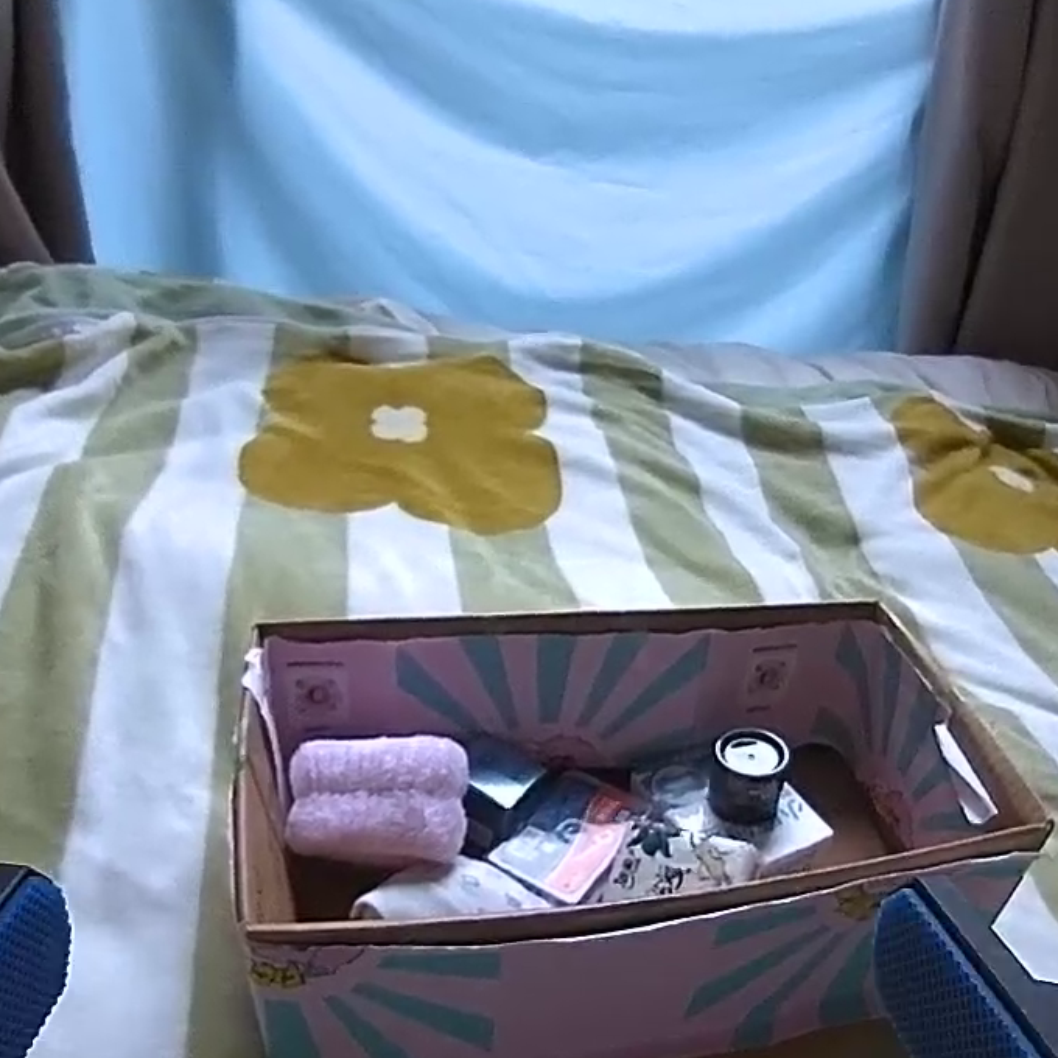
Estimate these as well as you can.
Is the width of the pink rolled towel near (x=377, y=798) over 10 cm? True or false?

False

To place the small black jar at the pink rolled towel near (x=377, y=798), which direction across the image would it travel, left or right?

Left

